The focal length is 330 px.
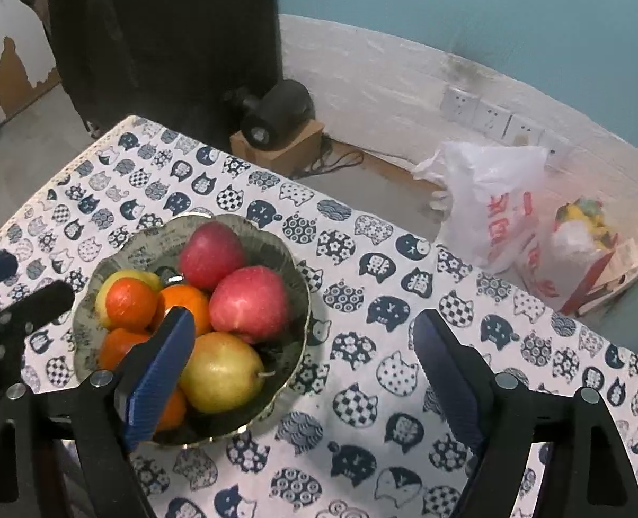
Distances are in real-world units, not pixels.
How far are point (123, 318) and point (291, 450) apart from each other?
17.5 centimetres

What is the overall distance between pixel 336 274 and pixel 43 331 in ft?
1.190

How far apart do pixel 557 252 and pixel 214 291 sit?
62.4cm

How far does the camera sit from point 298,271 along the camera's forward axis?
0.294 meters

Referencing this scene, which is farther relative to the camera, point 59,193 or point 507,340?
point 59,193

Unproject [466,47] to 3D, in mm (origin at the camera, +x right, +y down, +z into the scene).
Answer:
(334, -452, 554)

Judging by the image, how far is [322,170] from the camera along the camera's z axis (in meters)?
0.960

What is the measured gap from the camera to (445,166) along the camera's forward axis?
66.7cm

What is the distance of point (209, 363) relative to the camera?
23.3 cm

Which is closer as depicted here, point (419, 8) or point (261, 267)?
point (261, 267)

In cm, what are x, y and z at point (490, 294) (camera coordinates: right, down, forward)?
(18.1, 4.1, 31.1)

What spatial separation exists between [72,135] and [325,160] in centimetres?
126.3

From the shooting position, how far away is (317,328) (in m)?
0.309

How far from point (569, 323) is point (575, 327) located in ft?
0.034

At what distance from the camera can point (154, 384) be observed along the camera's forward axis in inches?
2.96

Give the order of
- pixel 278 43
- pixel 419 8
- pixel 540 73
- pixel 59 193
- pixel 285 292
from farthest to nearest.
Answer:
1. pixel 278 43
2. pixel 419 8
3. pixel 540 73
4. pixel 59 193
5. pixel 285 292

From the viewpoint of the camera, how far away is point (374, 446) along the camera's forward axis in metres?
0.241

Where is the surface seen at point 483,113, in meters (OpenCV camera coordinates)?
(0.393, -0.333, 0.645)

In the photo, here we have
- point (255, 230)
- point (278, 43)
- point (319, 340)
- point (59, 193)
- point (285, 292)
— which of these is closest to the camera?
point (285, 292)

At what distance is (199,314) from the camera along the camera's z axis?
27.8 centimetres

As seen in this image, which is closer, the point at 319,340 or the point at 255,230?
the point at 319,340

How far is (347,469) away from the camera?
0.229 m

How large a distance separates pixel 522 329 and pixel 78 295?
0.518 m
